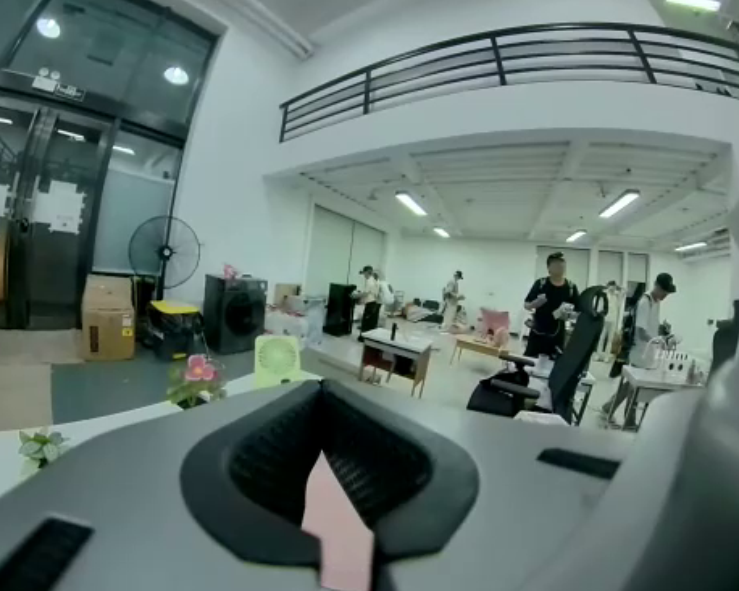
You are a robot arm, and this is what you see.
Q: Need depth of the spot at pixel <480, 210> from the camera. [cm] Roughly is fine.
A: 523 cm.
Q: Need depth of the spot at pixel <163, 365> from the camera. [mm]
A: 1947 mm.
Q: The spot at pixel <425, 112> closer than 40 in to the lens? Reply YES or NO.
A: NO.
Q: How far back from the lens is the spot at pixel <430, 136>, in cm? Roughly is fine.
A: 221 cm.
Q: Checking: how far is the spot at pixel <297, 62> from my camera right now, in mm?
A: 3438 mm.
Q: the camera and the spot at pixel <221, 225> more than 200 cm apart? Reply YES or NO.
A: YES.
